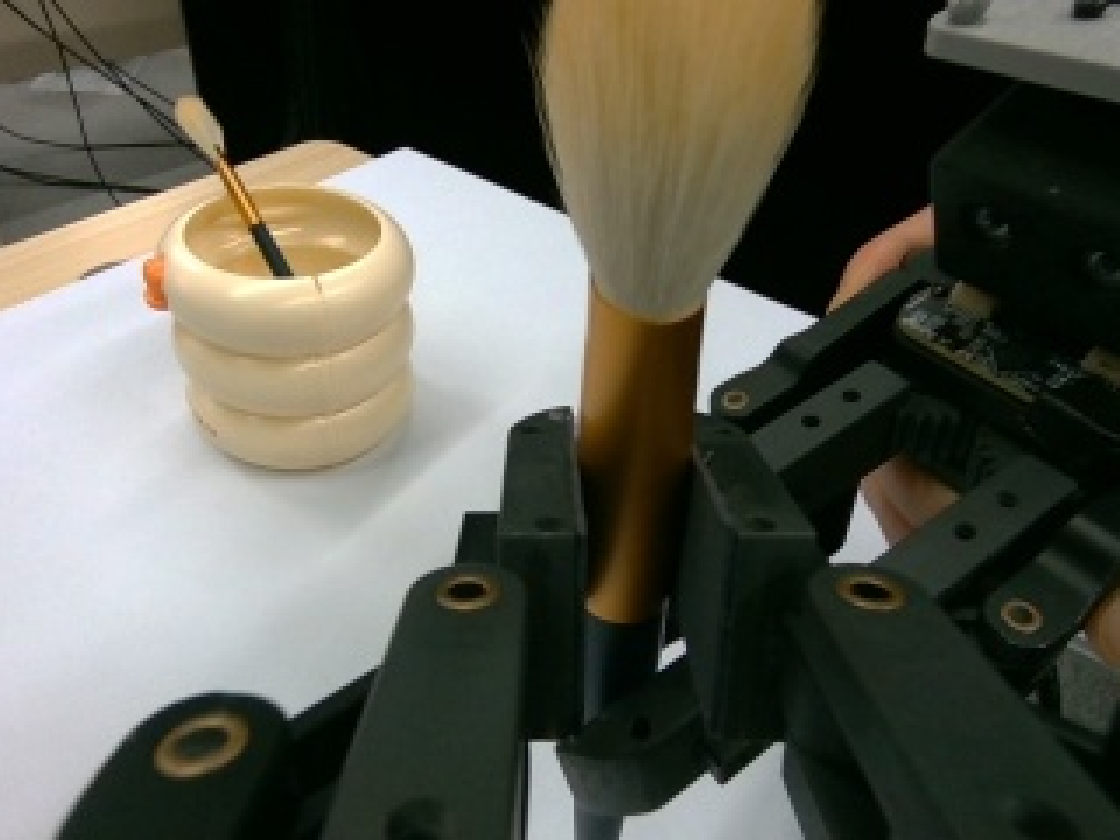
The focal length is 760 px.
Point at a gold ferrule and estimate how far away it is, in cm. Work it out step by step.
Pixel: (638, 379)
Opposite edges: (580, 451), (688, 460)
Size in the image = √((688 − 580)² + (460 − 451)²) = 108 px
Physical size ≈ 1.3 cm
Depth = focal length × physical size ÷ size in the image = 760 × 1.3 ÷ 108 = 9.1 cm
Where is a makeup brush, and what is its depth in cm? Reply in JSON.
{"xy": [190, 113], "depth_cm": 30.5}
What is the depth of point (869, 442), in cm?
14.7
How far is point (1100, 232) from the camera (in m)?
0.11
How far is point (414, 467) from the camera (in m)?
0.35
